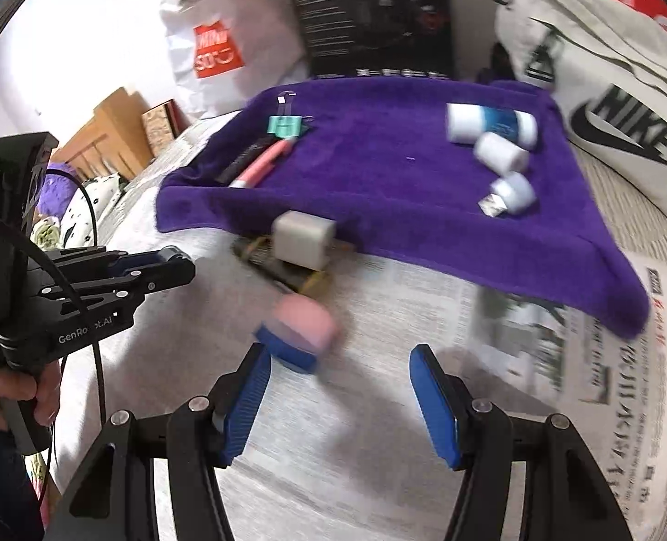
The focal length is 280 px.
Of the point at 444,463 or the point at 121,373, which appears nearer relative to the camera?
the point at 444,463

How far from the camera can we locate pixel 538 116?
18.6 cm

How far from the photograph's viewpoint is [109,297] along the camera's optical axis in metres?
0.113

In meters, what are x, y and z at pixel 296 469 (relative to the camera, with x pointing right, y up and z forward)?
(-0.018, -0.095, 0.110)

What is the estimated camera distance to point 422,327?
0.465 ft

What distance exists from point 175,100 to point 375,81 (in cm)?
65.1

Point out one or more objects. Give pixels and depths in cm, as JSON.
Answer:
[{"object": "white charger cube", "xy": [305, 241], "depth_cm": 15.5}, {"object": "pink-and-blue cylinder", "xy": [300, 329], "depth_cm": 13.7}, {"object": "purple towel", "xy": [381, 184], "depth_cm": 20.2}]

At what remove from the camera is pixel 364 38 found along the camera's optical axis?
11.09 inches

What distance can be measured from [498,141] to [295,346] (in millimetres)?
196

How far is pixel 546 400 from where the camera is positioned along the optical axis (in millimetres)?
101

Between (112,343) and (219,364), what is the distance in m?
0.122

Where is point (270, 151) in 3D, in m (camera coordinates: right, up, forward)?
(-0.060, 0.113, 0.247)

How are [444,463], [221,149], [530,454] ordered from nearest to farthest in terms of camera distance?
[530,454]
[444,463]
[221,149]

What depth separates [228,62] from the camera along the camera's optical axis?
0.954 ft

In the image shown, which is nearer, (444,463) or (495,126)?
(444,463)

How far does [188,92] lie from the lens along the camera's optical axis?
14.53 inches

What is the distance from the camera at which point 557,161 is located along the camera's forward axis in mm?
156

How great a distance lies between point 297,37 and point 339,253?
364mm
